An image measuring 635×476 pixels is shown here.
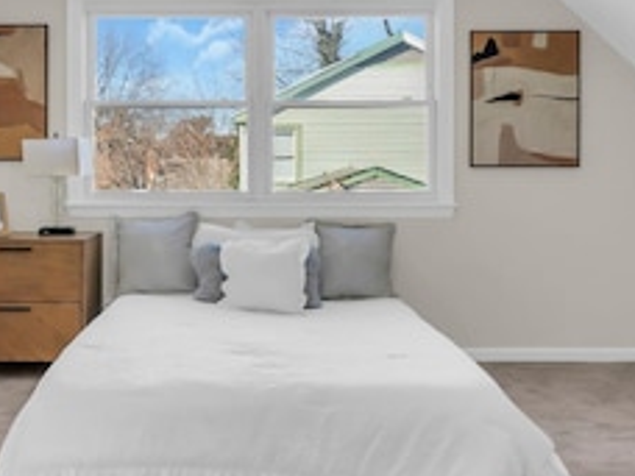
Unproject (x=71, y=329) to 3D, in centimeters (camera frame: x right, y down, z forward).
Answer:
(-123, 45, 434)

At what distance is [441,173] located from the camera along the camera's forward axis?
16.1 feet

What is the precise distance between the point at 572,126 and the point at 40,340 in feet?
9.93

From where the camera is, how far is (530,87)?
486 centimetres

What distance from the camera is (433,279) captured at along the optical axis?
4.92m

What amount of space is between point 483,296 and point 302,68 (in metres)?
1.61

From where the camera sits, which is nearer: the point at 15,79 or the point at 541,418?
the point at 541,418

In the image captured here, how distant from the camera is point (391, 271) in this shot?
4.70 metres

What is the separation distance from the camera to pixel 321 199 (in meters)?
4.88

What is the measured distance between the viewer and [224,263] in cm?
409

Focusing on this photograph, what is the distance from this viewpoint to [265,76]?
4894 mm

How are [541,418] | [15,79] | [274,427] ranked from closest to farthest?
[274,427], [541,418], [15,79]

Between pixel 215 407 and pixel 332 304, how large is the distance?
1513mm

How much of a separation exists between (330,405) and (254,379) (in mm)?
259

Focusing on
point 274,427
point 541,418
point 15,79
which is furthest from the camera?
point 15,79

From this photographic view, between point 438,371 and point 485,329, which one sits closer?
point 438,371

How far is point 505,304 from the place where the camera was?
4.95 m

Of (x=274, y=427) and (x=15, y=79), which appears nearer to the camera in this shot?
(x=274, y=427)

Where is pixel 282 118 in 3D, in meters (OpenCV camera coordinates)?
(-0.21, -0.69, 4.95)

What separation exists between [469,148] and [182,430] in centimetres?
269

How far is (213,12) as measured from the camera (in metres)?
4.82

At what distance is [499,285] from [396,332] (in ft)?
5.07

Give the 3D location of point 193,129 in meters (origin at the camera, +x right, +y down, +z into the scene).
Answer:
(-0.71, -0.62, 4.94)
